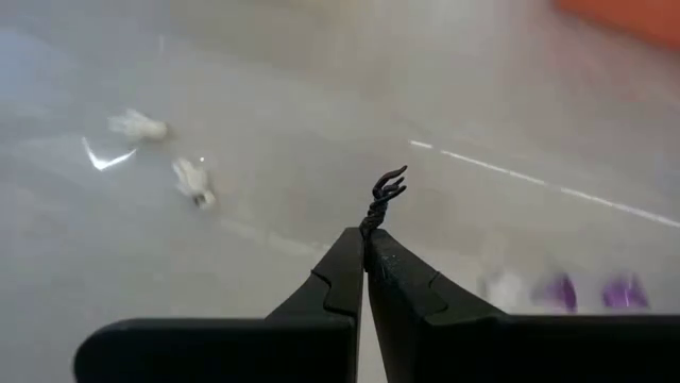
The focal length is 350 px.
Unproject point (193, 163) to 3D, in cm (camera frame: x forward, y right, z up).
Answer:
(22.6, -9.4, 1.8)

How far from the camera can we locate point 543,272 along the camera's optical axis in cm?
21.3

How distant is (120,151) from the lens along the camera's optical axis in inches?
9.08

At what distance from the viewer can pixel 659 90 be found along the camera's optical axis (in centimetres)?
20.5

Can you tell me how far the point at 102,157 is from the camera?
232 mm

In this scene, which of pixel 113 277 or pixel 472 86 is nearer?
pixel 472 86

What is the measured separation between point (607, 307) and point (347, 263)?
217 mm

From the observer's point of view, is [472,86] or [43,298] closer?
[472,86]

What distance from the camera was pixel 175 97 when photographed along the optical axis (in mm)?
226

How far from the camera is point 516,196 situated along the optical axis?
213mm

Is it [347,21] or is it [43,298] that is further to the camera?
[43,298]

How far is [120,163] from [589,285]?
312 mm

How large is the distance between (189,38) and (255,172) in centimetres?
9.8

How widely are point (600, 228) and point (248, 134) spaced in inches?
8.97

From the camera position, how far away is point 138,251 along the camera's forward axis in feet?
0.760

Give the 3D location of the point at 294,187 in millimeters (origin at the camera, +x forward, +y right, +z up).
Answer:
(222, -27, 2)

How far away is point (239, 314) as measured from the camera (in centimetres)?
22.8

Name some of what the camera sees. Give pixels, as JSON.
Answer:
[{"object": "small black spider-like trinket", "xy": [385, 196]}]
